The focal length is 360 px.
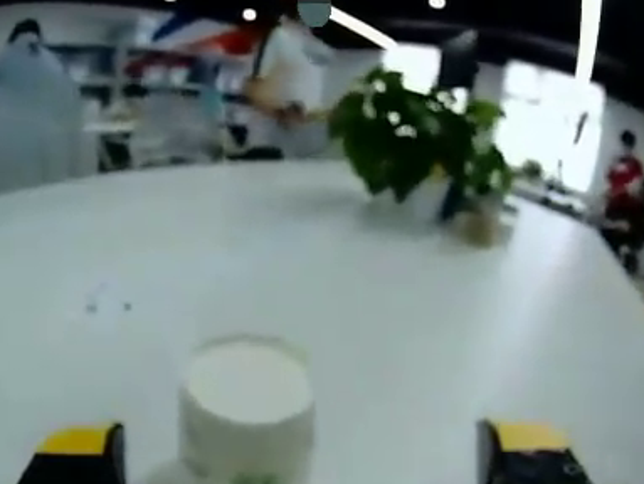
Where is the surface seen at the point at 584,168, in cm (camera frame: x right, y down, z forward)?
(352.1, -105.4, 378.5)

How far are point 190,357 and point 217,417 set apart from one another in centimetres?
15.3

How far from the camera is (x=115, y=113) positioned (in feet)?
12.95

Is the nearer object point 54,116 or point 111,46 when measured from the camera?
point 54,116

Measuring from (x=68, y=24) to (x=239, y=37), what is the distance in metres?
2.73

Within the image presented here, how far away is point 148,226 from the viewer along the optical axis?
1.569ft

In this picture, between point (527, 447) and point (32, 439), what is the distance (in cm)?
23.8

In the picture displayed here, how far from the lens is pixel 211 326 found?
0.924ft

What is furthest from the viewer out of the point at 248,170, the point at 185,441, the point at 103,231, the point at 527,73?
the point at 527,73

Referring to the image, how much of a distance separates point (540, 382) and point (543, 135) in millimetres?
5058

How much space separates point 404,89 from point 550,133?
4744mm

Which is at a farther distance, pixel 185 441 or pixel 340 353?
pixel 340 353

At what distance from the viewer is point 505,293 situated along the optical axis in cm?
45.9

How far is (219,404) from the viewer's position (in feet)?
0.35

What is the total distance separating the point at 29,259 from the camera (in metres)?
0.32

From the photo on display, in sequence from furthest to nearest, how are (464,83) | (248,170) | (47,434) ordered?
(464,83)
(248,170)
(47,434)

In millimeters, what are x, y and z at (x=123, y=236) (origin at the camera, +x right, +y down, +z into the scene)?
(-264, -12, 428)

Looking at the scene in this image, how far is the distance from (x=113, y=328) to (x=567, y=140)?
529.5 centimetres

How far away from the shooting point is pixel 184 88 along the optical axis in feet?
14.66

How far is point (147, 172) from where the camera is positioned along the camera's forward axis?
2.708ft

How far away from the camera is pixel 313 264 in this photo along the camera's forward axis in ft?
1.43

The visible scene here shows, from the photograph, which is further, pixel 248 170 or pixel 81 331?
pixel 248 170

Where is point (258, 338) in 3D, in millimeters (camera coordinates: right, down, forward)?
(-51, 77, 277)
